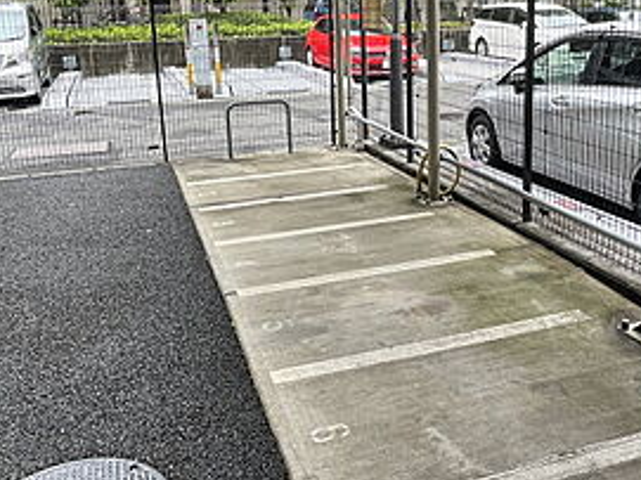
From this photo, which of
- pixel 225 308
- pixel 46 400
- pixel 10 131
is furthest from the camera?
pixel 10 131

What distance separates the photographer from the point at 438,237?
4.90 metres

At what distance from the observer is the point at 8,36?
11607 mm

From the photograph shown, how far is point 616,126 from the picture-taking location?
14.1 feet

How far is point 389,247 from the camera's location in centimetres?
478

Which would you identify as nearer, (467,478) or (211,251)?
(467,478)

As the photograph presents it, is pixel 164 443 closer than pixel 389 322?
Yes

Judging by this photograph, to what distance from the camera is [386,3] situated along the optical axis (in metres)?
7.81

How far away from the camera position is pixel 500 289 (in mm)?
4004

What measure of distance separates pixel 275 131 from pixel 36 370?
6.24 m

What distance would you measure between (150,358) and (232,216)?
2254 mm

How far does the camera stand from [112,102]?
39.2 feet

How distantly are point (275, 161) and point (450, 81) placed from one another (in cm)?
205

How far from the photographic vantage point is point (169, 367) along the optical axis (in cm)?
346

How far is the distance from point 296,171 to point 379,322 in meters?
3.51

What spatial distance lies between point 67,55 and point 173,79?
244cm

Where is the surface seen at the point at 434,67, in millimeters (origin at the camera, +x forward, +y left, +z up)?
(5366, -880, 1337)

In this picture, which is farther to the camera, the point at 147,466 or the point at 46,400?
the point at 46,400

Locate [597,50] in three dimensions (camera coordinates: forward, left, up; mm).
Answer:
(4531, -1835, 1254)

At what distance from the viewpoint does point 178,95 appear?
41.4 ft

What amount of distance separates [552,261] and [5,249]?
373 cm

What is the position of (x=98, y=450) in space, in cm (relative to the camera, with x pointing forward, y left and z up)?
(287, 83, -78)

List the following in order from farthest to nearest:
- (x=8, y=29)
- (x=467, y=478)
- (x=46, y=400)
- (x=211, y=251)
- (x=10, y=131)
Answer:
1. (x=8, y=29)
2. (x=10, y=131)
3. (x=211, y=251)
4. (x=46, y=400)
5. (x=467, y=478)
